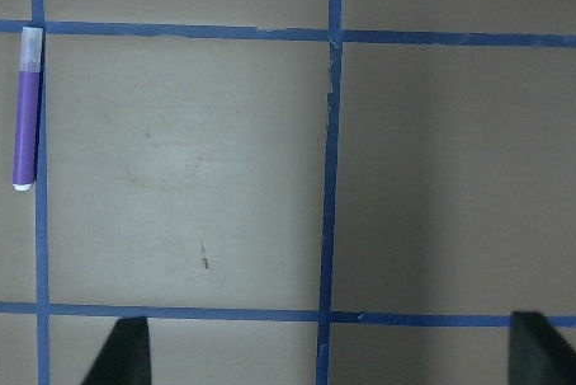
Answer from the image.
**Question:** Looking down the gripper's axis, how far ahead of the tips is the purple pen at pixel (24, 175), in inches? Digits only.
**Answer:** 12.5

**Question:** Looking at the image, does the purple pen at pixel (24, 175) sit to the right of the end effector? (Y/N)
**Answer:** N

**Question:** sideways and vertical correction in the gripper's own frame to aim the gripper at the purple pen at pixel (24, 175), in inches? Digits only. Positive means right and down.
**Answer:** -8.8, 1.1

